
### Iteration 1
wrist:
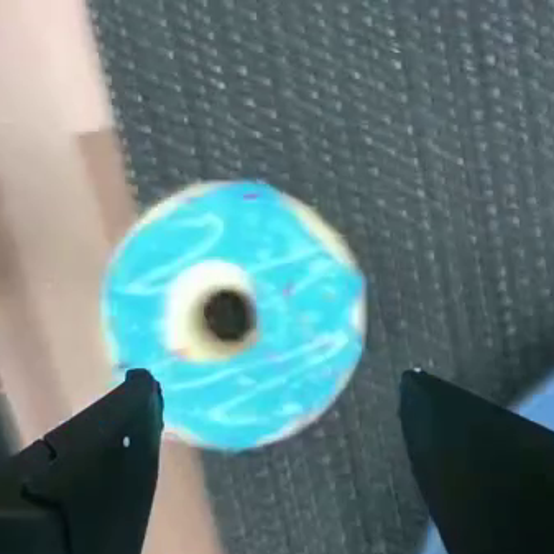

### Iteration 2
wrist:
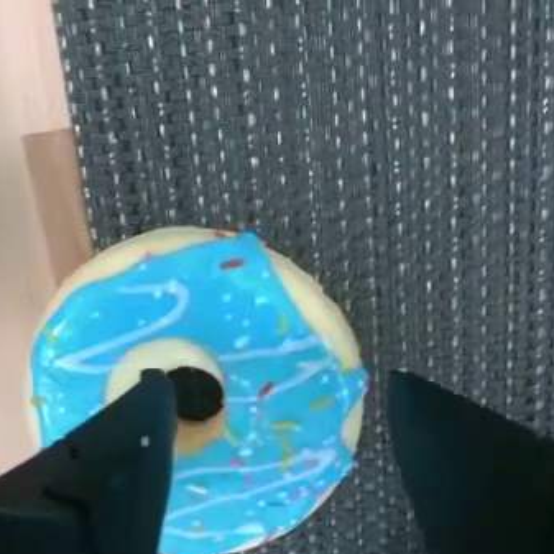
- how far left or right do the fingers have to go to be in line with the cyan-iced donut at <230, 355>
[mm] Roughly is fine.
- left by 11 mm
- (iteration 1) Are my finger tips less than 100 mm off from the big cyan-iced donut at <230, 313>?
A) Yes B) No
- A
